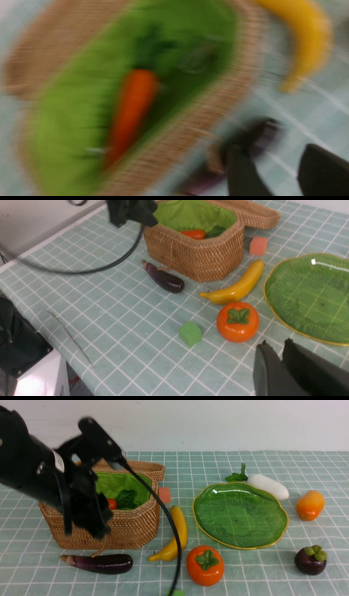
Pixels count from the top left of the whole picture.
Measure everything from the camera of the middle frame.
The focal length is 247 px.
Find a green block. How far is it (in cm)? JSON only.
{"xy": [190, 333], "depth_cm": 50.3}
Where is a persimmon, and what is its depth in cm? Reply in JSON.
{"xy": [237, 322], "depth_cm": 47.3}
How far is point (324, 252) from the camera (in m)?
0.645
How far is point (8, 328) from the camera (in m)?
0.474
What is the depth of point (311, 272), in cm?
58.8
